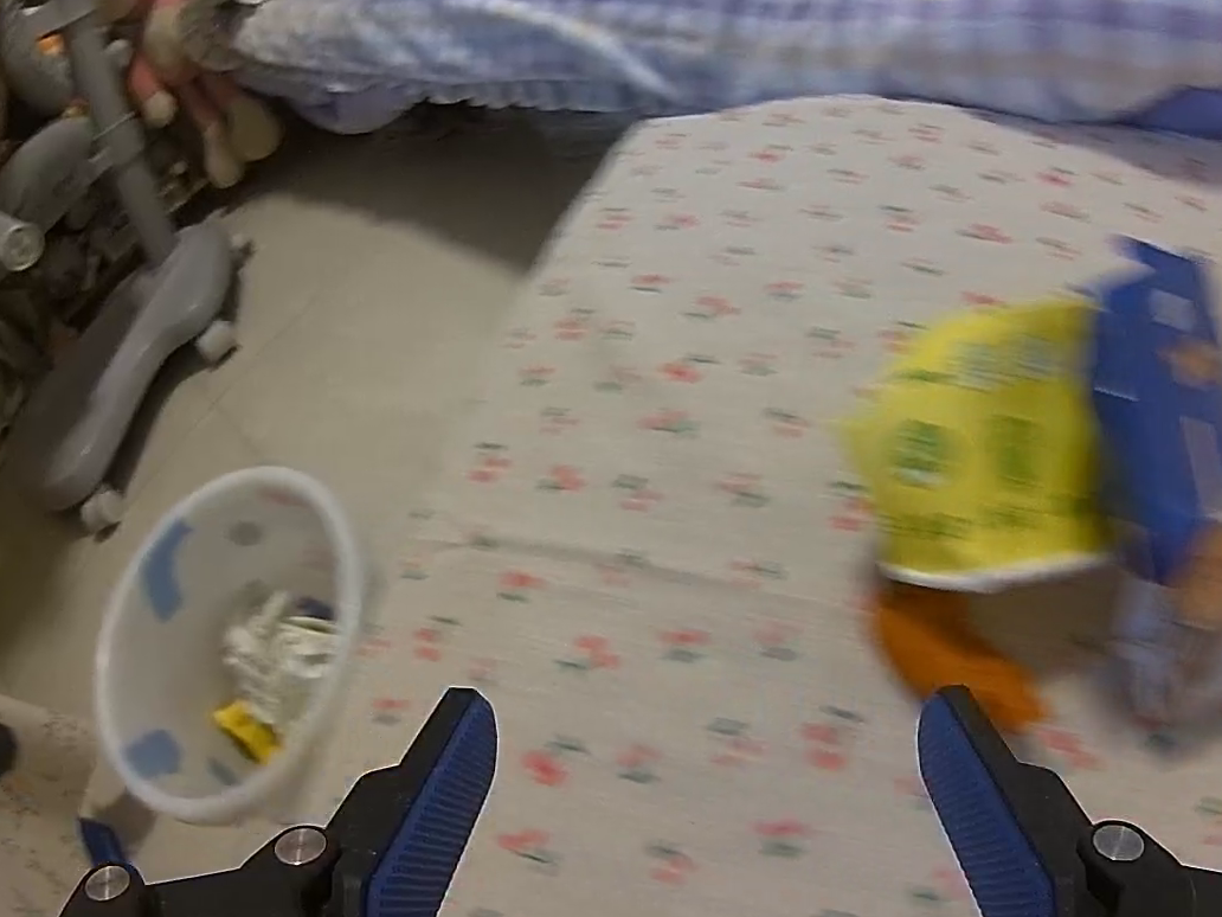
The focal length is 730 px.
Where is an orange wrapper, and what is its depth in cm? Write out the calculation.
Pixel: (954, 660)
Edge pixels: (911, 694), (981, 633)
Size in the image = √((981 − 911)² + (694 − 633)²) = 93 px
Actual size ≈ 2.6 cm
Distance from the camera = focal length × actual size / size in the image = 730 × 2.6 / 93 = 20.4 cm
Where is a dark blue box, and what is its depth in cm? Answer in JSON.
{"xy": [1168, 388], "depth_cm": 15.4}
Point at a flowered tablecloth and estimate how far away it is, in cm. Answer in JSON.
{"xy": [705, 861], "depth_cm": 19.2}
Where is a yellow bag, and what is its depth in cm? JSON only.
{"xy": [988, 446], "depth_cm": 17.5}
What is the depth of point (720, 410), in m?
0.274
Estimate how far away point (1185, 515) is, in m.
0.156
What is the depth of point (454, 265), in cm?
90.7
